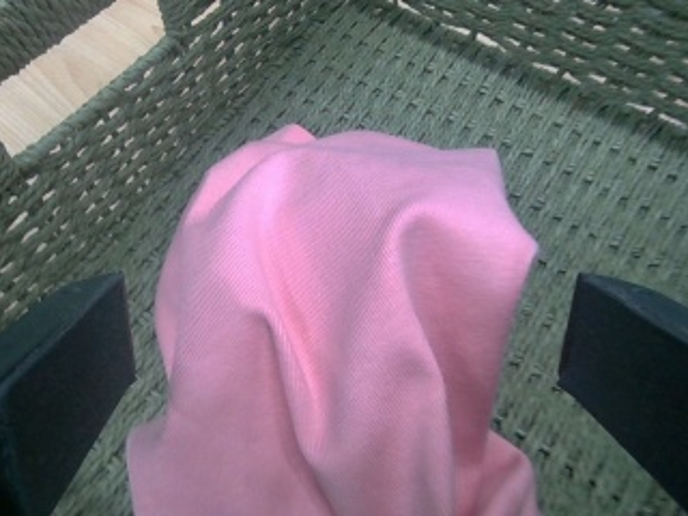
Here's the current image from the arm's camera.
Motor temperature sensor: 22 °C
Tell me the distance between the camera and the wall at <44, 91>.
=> 26.7 cm
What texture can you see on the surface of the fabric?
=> Fine diagonal ribbing
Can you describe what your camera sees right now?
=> A crumpled pink cloth sits in the middle of the view, inside a dark green woven basket. My two dark gripper fingers show at the left and right edges. A bit of light wood-look surface is visible beyond the basket at the top left.
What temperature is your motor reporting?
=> My motor is reporting 22 °C.
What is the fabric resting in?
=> It is resting in a green woven basket.
